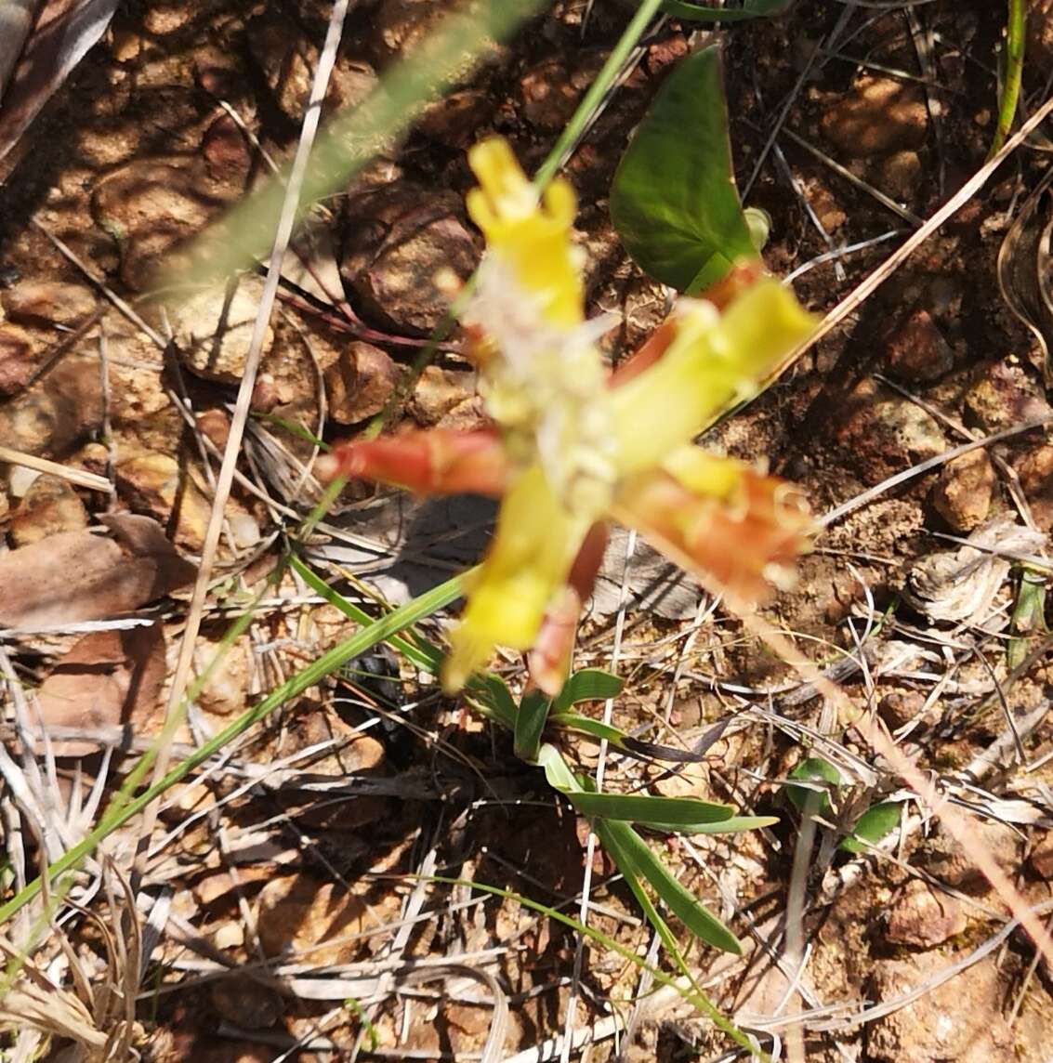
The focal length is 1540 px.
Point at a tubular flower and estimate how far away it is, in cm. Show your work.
Position in the image: (591, 433)
Edge pixels: (558, 688), (561, 182)
Size in the image = √((561 − 558)² + (688 − 182)²) = 506 px
True size ≈ 5.3 cm
Depth = focal length × true size / size in the image = 1540 × 5.3 / 506 = 16.1 cm
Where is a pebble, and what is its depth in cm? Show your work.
Position in the image: (405, 254)
Edge pixels: (401, 332), (409, 183)
Size in the image = √((409 − 401)² + (332 − 183)²) = 149 px
True size ≈ 2.7 cm
Depth = focal length × true size / size in the image = 1540 × 2.7 / 149 = 27.9 cm
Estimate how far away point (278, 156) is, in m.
0.28
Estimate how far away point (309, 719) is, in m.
0.28
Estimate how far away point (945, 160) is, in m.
0.28
